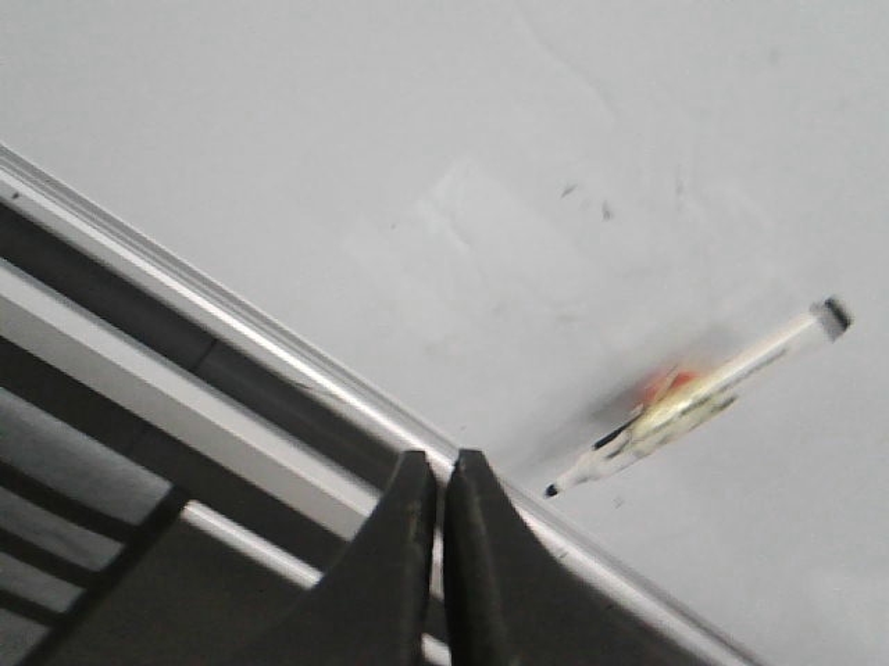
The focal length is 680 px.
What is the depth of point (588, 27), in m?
0.235
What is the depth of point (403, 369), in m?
0.296
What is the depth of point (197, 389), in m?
0.305
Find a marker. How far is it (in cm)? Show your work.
Position in the image: (686, 398)
Edge pixels: (561, 474), (840, 303)
Size in pixels = √((840 − 561)² + (474 − 303)²) = 327 px
True size ≈ 14.0 cm
Distance = focal length × true size / size in pixels = 680 × 14.0 / 327 = 29.1 cm
